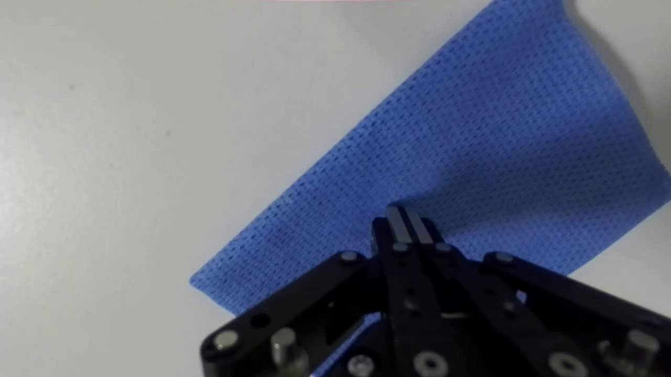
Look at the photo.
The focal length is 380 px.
[INFO] camera-nearest of the surface at x=599, y=286 and the surface at x=61, y=159: The surface at x=61, y=159
[INFO] camera-to-folded blue cloth @ x=487, y=120 distance: 0.160 m
[INFO] closer to viewer the surface at x=142, y=344 vs the surface at x=138, y=80: The surface at x=138, y=80
[INFO] the surface at x=437, y=346 camera distance: 0.079 m
[INFO] sensor-to-surface at x=158, y=265 distance: 0.179 m
[INFO] depth of the surface at x=538, y=277: 0.116 m
